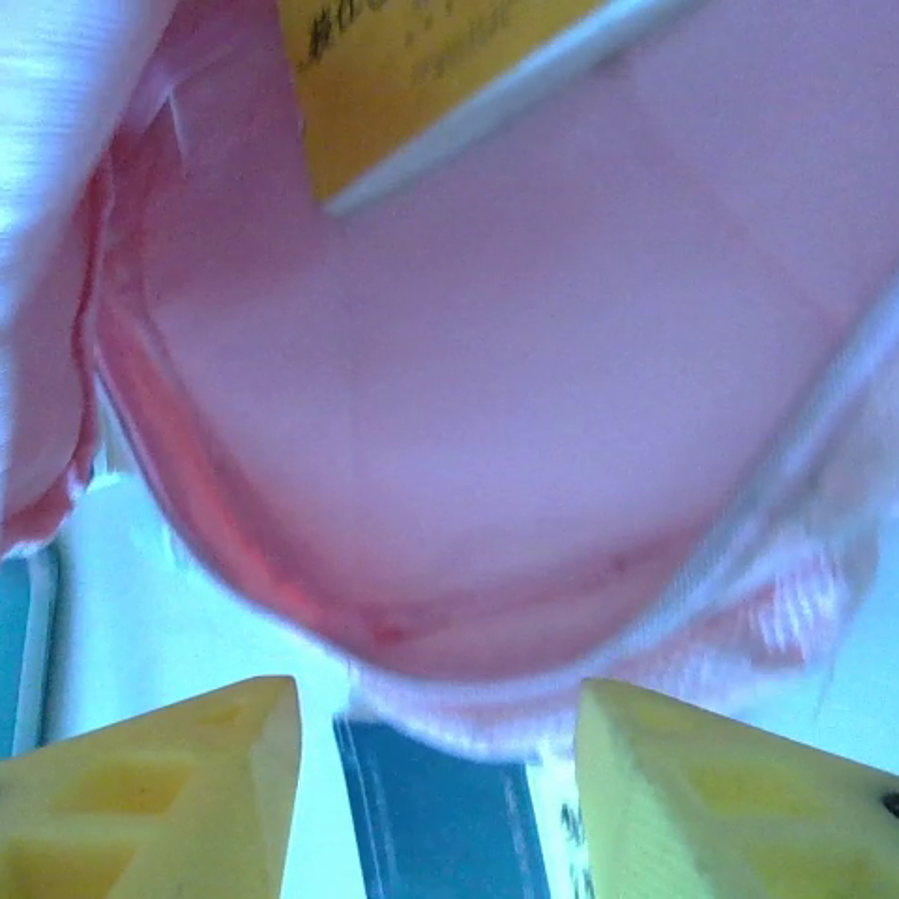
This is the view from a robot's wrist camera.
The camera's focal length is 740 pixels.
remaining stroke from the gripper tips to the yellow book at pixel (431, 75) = 7.0 in
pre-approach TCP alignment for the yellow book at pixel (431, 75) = 0.1 in left; 2.9 in up
